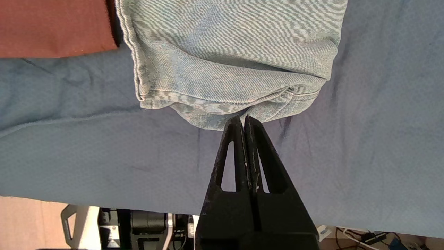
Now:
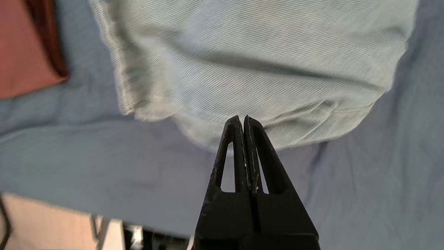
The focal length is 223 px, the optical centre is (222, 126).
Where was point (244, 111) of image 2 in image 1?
[234, 96]
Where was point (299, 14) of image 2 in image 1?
[270, 28]
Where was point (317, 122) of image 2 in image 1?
[283, 103]
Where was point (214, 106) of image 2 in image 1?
[213, 93]
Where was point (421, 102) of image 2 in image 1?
[351, 88]
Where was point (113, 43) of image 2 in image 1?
[132, 46]
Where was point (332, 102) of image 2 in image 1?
[293, 88]
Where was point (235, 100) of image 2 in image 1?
[228, 88]
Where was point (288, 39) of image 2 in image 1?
[263, 45]
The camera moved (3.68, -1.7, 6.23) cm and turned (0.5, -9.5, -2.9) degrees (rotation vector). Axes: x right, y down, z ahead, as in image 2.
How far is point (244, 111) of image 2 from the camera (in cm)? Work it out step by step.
Same point in image 1: (234, 96)
Lens distortion: small
Corrected for the turn = (234, 96) rotated by (-0.5, 9.5, 2.9) degrees = (273, 99)
Parallax in x = 273 - 244 = 29 px
Pixels from centre = 273 - 222 = 51 px
Depth = (focal length × move right - pixels from centre × move ahead) / parallax = (223 × 3.68 - 51 × 6.23) / 29 = (820.64 - 317.73) / 29 = 502.91 / 29 = 17.3 cm
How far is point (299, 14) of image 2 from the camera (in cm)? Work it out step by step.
Same point in image 1: (270, 28)
Lens distortion: small
Corrected for the turn = (270, 28) rotated by (-0.5, 9.5, 2.9) degrees = (315, 29)
Parallax in x = 315 - 299 = 16 px
Pixels from centre = 315 - 222 = 93 px
Depth = (focal length × move right - pixels from centre × move ahead) / parallax = (223 × 3.68 - 93 × 6.23) / 16 = (820.64 - 579.39) / 16 = 241.25 / 16 = 15.1 cm
